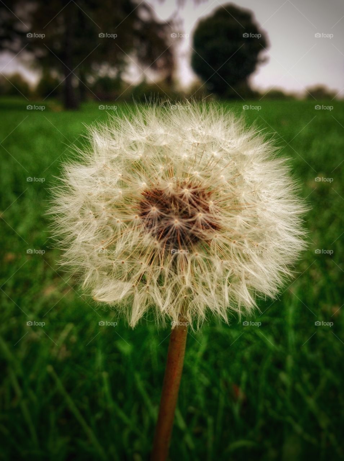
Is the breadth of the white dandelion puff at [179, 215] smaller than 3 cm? No
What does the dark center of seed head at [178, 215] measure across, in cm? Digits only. 1.4
